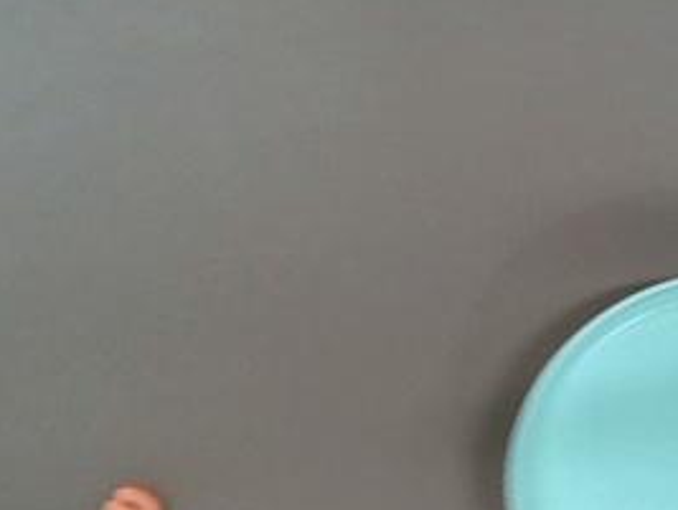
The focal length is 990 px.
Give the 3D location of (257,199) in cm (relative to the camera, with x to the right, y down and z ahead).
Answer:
(-3.5, -2.4, 45.8)

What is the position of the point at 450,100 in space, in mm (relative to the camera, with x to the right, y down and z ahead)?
(50, -68, 444)

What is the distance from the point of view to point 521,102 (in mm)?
442

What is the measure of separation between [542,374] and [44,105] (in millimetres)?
247

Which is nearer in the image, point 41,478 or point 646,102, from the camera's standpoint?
point 646,102

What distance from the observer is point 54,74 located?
0.46 meters

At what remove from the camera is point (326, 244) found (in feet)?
1.51

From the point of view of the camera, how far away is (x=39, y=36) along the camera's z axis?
0.45m

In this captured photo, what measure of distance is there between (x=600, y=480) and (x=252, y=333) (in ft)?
0.60

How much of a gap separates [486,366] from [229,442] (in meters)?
0.13

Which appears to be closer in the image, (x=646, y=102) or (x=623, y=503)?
(x=646, y=102)

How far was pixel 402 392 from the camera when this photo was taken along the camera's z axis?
0.47 meters

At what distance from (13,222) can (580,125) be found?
0.26m

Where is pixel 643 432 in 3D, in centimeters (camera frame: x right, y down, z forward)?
(14.8, 8.6, 46.0)

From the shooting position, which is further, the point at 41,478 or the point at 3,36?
the point at 41,478

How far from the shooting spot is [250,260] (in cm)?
46.3

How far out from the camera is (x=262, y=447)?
479 mm

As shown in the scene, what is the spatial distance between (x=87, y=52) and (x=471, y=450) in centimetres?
24.8

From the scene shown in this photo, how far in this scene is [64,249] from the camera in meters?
0.47

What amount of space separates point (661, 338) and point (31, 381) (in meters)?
0.30

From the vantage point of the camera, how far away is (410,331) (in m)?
0.46
